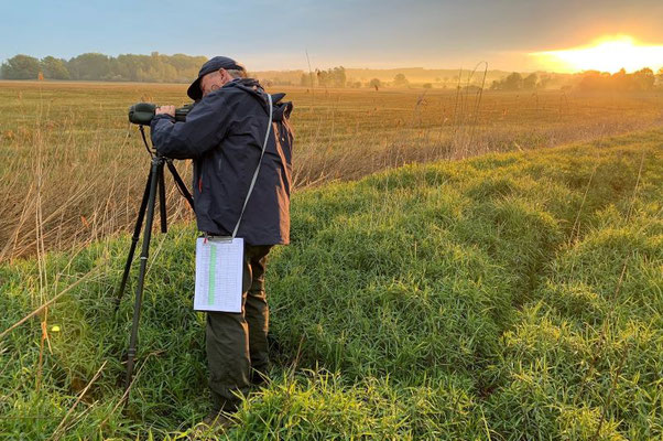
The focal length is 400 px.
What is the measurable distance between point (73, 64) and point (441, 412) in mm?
94672

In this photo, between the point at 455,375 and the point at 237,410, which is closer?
the point at 237,410

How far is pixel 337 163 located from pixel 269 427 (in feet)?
22.6

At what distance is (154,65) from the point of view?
3081 inches

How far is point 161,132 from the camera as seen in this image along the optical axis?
7.23 ft

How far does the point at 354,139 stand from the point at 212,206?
7913 mm

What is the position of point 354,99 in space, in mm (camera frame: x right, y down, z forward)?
(2312, -12351, 40500)

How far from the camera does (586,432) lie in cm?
219

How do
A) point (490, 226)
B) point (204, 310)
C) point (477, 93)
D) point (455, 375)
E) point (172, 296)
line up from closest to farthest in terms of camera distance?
1. point (204, 310)
2. point (455, 375)
3. point (172, 296)
4. point (490, 226)
5. point (477, 93)

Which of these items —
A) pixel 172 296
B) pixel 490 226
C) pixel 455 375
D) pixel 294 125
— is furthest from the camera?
pixel 294 125

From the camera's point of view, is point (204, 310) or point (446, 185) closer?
point (204, 310)

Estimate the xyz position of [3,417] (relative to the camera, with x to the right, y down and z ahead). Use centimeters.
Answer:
(-160, 96, 193)

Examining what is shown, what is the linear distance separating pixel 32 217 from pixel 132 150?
299cm

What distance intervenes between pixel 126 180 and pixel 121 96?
30138 millimetres

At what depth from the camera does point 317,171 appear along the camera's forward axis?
26.9 ft

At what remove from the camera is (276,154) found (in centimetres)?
237

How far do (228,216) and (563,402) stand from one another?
2.30 meters

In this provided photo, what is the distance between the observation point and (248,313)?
2.70m

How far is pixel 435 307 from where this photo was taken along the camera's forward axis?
3.40 meters

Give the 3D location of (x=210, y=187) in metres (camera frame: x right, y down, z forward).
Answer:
(-0.69, -0.19, 2.27)

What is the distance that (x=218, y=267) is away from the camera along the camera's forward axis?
2.24 meters

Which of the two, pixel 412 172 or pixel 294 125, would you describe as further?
pixel 294 125

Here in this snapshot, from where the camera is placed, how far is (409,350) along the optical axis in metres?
2.97
